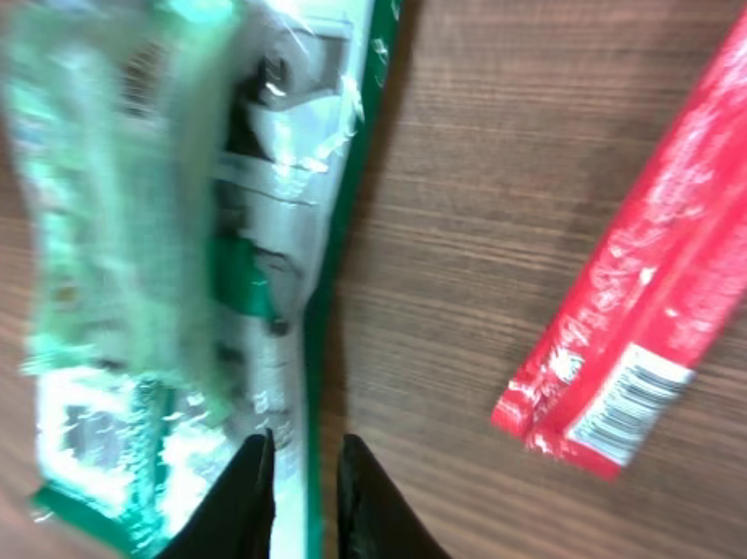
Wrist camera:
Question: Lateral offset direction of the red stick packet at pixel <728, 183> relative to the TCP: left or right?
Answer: right

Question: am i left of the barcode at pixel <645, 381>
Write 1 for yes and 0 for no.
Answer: 1

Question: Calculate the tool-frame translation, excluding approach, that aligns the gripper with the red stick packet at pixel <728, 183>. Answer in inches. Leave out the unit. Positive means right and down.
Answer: (3.4, -1.7)

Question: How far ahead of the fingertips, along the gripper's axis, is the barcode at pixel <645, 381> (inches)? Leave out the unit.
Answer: 1.1

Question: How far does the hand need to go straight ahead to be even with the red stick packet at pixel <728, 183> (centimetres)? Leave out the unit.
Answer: 3.1

